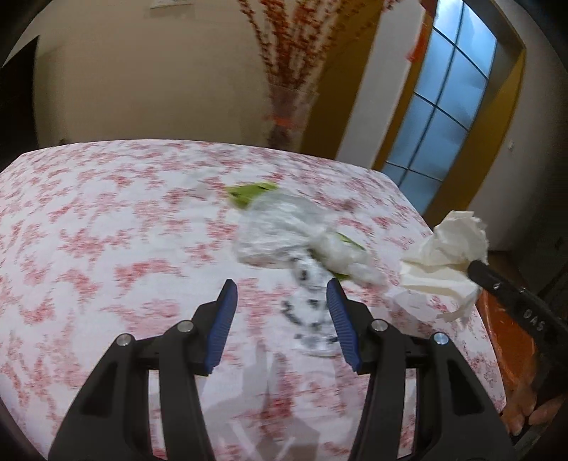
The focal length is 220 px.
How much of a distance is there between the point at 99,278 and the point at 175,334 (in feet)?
0.536

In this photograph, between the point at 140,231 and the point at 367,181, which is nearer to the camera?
the point at 140,231

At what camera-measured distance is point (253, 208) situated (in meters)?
0.238

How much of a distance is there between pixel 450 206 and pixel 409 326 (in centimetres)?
167.2

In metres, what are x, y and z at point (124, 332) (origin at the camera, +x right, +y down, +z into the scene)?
(-0.130, 0.083, 0.130)

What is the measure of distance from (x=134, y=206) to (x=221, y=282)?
16.3cm

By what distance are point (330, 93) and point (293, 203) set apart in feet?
2.232

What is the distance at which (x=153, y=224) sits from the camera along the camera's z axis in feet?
0.734

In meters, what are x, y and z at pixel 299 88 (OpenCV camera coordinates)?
(0.037, -0.327, 0.419)

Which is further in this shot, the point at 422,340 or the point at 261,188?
the point at 261,188

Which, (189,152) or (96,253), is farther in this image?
(189,152)

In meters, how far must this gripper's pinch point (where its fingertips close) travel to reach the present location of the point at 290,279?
0.085

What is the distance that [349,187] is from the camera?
0.401 meters

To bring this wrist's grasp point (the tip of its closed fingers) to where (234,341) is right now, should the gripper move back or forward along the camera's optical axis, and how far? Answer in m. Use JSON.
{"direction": "forward", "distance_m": 0.025}

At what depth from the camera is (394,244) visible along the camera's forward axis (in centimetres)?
30.0

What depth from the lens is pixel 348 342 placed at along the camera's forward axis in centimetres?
7.7

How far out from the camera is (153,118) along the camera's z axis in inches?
26.22

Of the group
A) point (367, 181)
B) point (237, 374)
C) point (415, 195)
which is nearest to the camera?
point (237, 374)

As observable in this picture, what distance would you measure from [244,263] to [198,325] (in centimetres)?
13.8

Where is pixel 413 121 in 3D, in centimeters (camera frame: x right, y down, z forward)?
(82.9, -69.8, 107.3)

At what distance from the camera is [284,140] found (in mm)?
515

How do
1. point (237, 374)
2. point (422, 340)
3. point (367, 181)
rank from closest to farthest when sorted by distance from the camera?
point (422, 340) → point (237, 374) → point (367, 181)

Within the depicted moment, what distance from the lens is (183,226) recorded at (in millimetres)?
233

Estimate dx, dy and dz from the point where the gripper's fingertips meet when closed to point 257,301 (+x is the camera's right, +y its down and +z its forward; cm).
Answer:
(-2.3, 2.8, 5.8)

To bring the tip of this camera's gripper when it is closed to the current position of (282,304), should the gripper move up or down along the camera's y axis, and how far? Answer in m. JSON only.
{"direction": "down", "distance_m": 0.031}

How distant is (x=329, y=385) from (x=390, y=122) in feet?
3.236

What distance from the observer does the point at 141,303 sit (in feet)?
0.506
